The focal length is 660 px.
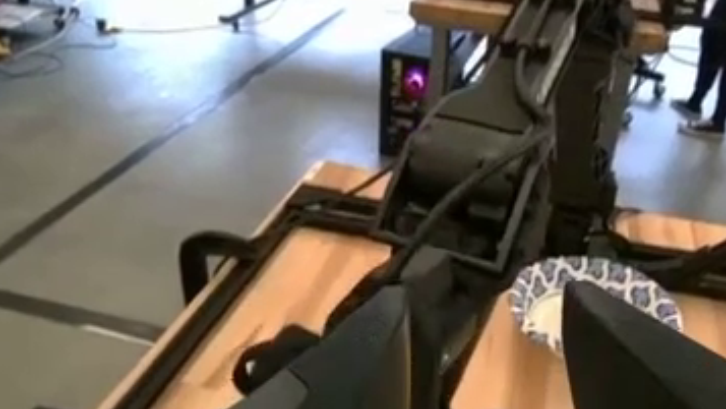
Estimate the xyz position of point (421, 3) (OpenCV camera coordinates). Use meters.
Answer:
(0.198, -0.663, 2.156)

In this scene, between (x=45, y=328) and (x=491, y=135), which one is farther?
(x=45, y=328)

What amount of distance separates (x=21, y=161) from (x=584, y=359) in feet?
11.096

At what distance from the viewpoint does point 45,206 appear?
2.747m

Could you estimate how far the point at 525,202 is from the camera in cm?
34.1

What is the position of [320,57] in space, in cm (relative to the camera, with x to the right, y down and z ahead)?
(-26.7, -95.2, 431.7)

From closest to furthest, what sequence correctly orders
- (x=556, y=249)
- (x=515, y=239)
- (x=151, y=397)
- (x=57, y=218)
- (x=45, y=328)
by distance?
(x=515, y=239) → (x=151, y=397) → (x=556, y=249) → (x=45, y=328) → (x=57, y=218)

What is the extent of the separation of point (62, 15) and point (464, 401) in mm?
5082

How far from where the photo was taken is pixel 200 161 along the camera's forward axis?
3083 millimetres

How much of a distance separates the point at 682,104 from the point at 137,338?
3.100 m

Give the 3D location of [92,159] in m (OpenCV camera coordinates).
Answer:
(-1.220, -0.204, 3.110)

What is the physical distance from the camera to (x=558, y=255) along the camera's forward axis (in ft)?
2.627

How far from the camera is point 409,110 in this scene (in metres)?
3.002

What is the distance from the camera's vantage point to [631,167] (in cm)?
297.4

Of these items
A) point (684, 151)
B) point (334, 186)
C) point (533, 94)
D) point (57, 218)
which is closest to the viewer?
point (533, 94)

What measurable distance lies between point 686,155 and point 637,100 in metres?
0.726

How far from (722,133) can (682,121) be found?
0.715ft

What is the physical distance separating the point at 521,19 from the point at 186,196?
2.516 metres

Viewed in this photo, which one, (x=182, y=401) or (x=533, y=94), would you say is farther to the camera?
(x=182, y=401)

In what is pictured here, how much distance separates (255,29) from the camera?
4.851m

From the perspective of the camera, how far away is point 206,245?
0.817 m

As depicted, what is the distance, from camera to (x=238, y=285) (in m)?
0.791

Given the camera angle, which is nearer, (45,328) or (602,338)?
(602,338)
